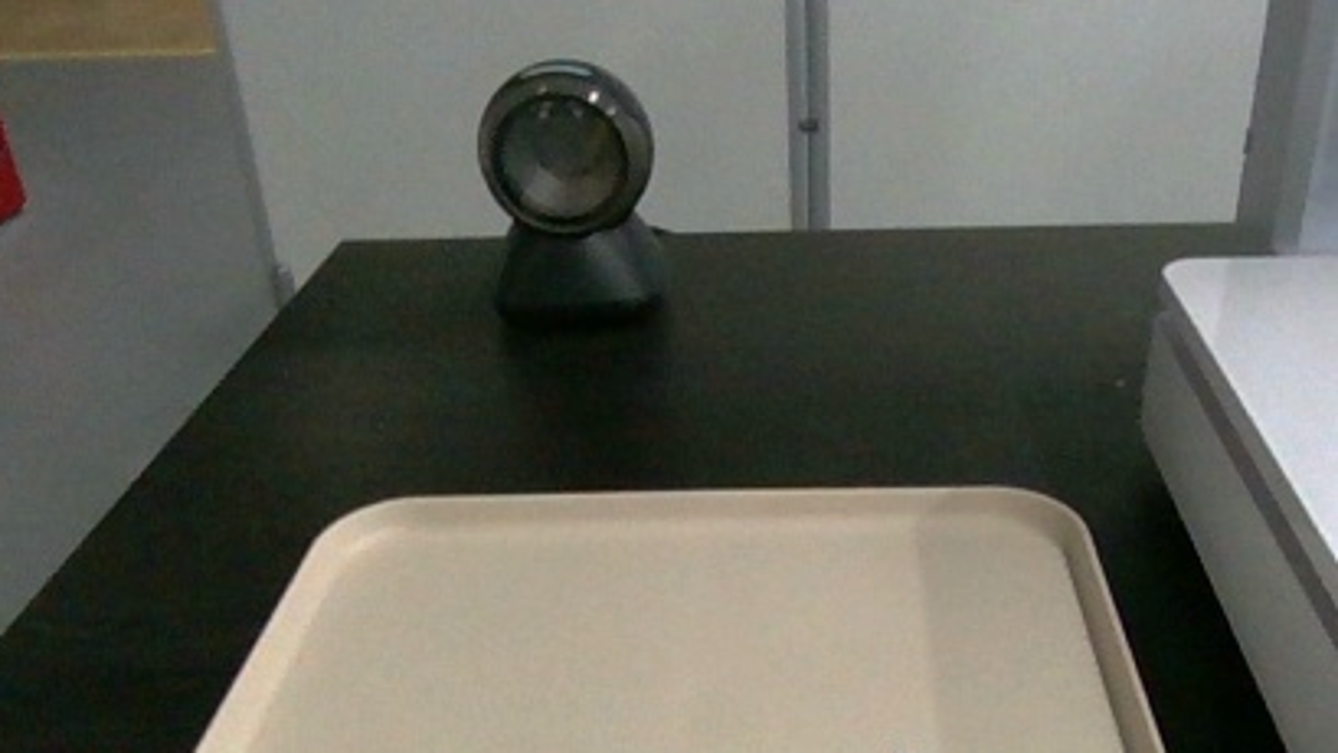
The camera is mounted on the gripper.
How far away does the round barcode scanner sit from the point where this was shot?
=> The depth at the round barcode scanner is 27.1 inches.
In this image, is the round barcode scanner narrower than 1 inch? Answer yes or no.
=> no
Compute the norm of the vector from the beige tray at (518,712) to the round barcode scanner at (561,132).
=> Taking depth into account, the beige tray at (518,712) and the round barcode scanner at (561,132) are 14.0 inches apart.
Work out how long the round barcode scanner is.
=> The real-world length of the round barcode scanner comes to approximately 5.3 inches.
